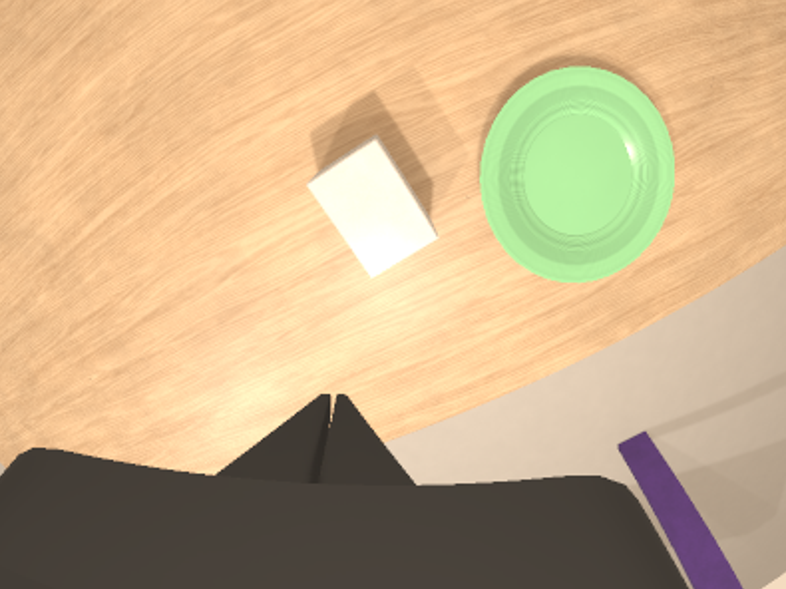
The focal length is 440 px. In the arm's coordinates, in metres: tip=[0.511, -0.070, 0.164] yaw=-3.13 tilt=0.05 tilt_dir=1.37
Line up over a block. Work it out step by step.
Block: pixel (373, 205)
Where the gripper would land: (361, 224)
Error right in the image ≈ 0.007 m
Error up in the image ≈ 0.013 m
Image right, in the arm's axes = (cos(yaw), sin(yaw)) = (cos(-3.13), sin(-3.13)) = (-1.000, -0.012)
Image up, in the arm's axes = (-sin(yaw), cos(yaw)) = (0.012, -1.000)
Move = error right × image right + error up × image up = 0.007 × (-1.000, -0.012) + 0.013 × (0.012, -1.000) = (-0.007, -0.013) m
Target = tip + move = (0.511, -0.070) + (-0.007, -0.013) = (0.504, -0.083) m
Length of the move = √((-0.007)² + (-0.013)²) = 0.015 m
Already lined up (within 0.02 m)? 0.015 < 0.02, so yes
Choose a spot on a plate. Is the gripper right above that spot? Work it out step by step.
Plate: pixel (578, 174)
Where the gripper would land: (361, 224)
Error right in the image ≈ 0.168 m
Error up in the image ≈ 0.035 m
Image right, in the arm's axes = (cos(yaw), sin(yaw)) = (cos(-3.13), sin(-3.13)) = (-1.000, -0.012)
Image up, in the arm's axes = (-sin(yaw), cos(yaw)) = (0.012, -1.000)
Move = error right × image right + error up × image up = 0.168 × (-1.000, -0.012) + 0.035 × (0.012, -1.000) = (-0.168, -0.037) m
Target = tip + move = (0.511, -0.070) + (-0.168, -0.037) = (0.343, -0.107) m
Length of the move = √((-0.168)² + (-0.037)²) = 0.172 m
Lined up (within 0.02 m)? 0.172 ≥ 0.02, so no
